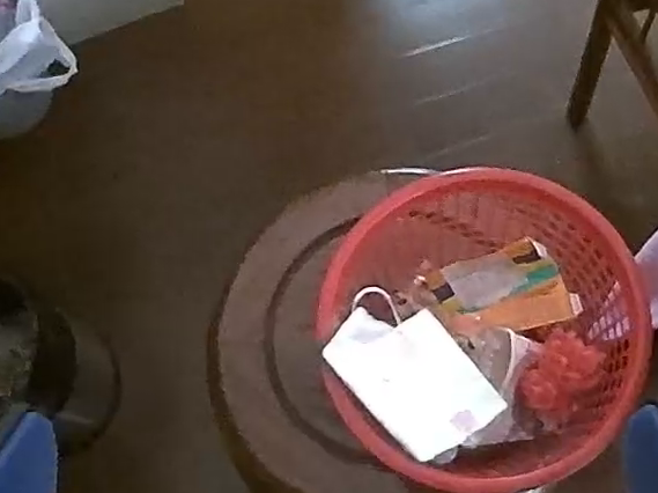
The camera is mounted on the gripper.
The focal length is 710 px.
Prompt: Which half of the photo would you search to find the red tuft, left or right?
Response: right

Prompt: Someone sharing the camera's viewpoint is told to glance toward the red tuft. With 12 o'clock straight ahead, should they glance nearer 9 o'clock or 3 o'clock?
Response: 3 o'clock

